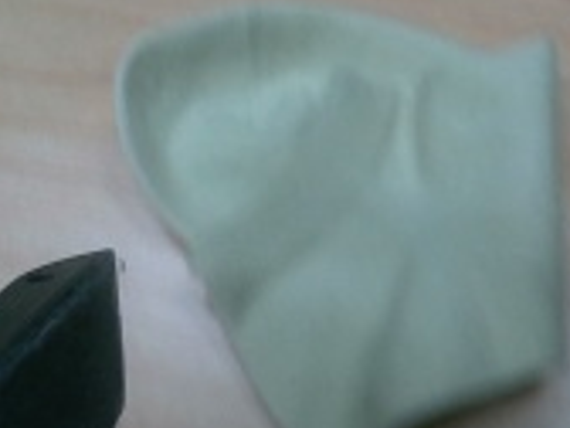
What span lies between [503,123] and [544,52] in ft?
0.08

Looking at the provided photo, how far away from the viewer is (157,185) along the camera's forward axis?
0.18m

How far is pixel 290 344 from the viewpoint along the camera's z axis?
16.1 centimetres

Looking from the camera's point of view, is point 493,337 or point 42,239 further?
point 42,239

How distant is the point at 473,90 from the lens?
0.19 meters

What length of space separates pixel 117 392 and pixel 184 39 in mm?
130

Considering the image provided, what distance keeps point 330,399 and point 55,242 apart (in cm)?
7.8

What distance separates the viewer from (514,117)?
186 mm

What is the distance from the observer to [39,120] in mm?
205

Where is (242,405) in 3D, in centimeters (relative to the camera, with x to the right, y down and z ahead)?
(-0.9, 4.1, 15.6)

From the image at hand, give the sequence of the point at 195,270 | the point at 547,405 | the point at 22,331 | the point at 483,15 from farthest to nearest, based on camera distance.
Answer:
the point at 483,15 > the point at 195,270 > the point at 547,405 > the point at 22,331

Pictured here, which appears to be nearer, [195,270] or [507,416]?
[507,416]

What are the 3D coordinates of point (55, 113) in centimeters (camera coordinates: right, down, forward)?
(-6.1, -2.7, 20.6)

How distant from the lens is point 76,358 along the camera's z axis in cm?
8.3

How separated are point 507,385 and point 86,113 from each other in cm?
12.9

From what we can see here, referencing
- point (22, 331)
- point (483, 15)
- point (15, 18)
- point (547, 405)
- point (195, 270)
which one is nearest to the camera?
point (22, 331)

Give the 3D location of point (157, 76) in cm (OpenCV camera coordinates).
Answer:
(-3.3, -3.6, 20.2)

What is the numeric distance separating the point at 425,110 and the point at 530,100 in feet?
0.09

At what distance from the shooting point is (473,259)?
167 millimetres

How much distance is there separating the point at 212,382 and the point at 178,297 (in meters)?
0.02

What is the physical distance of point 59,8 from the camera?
228mm

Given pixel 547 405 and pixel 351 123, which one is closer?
pixel 547 405

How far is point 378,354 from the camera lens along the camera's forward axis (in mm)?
157
